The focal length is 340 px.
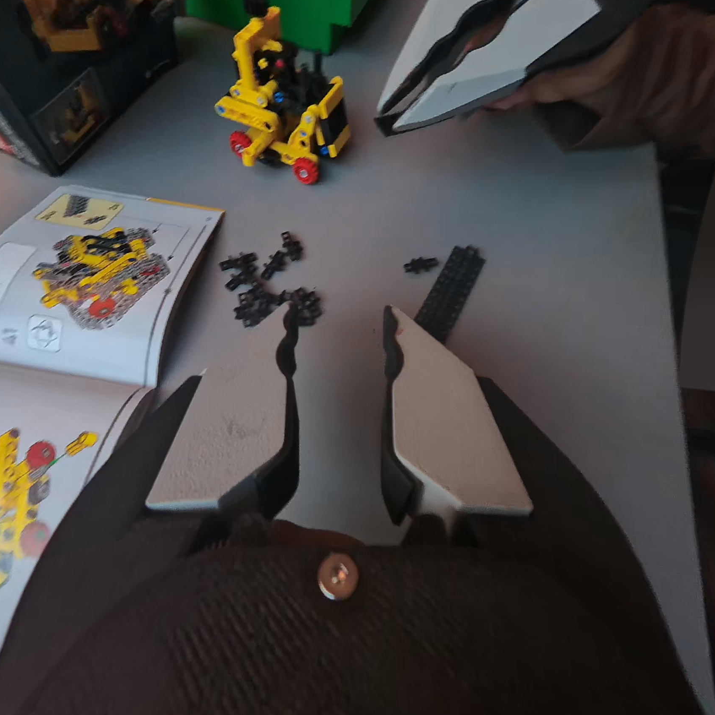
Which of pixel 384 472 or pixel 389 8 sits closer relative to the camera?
pixel 384 472

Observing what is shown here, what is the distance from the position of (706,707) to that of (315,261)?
260mm

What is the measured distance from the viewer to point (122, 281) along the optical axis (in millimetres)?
166

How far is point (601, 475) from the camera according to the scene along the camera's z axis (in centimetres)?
17.7

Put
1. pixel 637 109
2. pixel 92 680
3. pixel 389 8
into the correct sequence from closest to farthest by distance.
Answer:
1. pixel 92 680
2. pixel 637 109
3. pixel 389 8

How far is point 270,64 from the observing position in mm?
180

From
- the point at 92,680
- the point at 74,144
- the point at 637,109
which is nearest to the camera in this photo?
the point at 92,680

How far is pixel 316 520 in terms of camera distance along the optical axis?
6.07 inches

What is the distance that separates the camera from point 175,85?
0.807ft

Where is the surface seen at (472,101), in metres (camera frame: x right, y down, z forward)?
(0.057, -0.129, 0.167)

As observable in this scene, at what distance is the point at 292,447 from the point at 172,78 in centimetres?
32.4

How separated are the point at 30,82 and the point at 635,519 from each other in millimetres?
375

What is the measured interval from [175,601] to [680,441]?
0.239 metres

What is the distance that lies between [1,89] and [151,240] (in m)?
0.095

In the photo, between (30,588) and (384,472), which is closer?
(30,588)

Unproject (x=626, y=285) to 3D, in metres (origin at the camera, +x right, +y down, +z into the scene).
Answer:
(0.171, -0.047, 0.224)

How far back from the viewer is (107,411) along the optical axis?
0.147 m

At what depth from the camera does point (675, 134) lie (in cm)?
26.2

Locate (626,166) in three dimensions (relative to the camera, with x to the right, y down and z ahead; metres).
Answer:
(0.209, -0.151, 0.268)

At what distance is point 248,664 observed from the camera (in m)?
0.044

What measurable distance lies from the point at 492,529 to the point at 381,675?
1.15 inches

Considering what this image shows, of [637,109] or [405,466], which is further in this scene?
[637,109]

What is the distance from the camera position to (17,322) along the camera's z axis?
15.4cm
